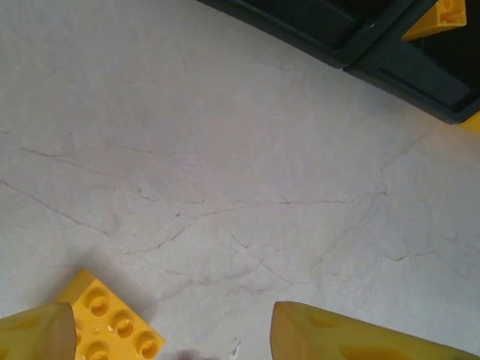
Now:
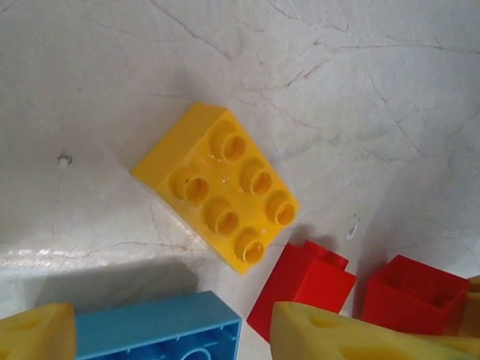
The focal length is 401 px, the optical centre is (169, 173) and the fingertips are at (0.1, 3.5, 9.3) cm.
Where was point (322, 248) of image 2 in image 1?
out of view
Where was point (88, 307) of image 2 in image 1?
out of view
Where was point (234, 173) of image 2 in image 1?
[104, 323]
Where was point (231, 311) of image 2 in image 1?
out of view
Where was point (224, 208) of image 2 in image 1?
[95, 350]
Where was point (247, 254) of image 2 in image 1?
out of view
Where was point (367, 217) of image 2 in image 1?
[247, 339]
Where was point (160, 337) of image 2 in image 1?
out of view
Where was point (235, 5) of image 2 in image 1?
[109, 199]
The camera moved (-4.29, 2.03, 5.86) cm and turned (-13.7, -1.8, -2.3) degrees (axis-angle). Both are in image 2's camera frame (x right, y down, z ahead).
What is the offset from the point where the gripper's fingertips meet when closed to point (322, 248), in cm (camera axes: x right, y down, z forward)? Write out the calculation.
Same point in image 1: out of view, so can't triangulate
Depth by eye ≈ 16.2 cm
Right of the camera = (x - centre x) * depth / focal length = (322 - 169) * 16.2 / 401 = 6.2 cm
Down from the camera = (y - centre y) * depth / focal length = (248 - 173) * 16.2 / 401 = 3.0 cm
From the fingertips = (right, down, depth) - fingertips = (6.2, 3.0, 16.2) - (0.1, 3.5, 9.3) = (6.1, -0.5, 6.9) cm
Is that point where the fingertips would close? no
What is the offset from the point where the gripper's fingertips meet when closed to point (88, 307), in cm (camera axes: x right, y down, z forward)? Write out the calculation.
Same point in image 1: out of view, so can't triangulate
Depth by eye ≈ 13.2 cm
Right of the camera = (x - centre x) * depth / focal length = (88 - 169) * 13.2 / 401 = -2.7 cm
Down from the camera = (y - centre y) * depth / focal length = (307 - 173) * 13.2 / 401 = 4.4 cm
From the fingertips = (right, down, depth) - fingertips = (-2.7, 4.4, 13.2) - (0.1, 3.5, 9.3) = (-2.8, 0.9, 3.9) cm
Is that point where the fingertips would close? no
